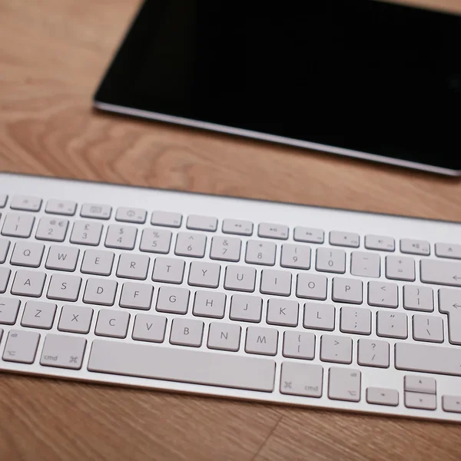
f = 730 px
approx. length of the arrow key near (420, 400) ... 1.5cm
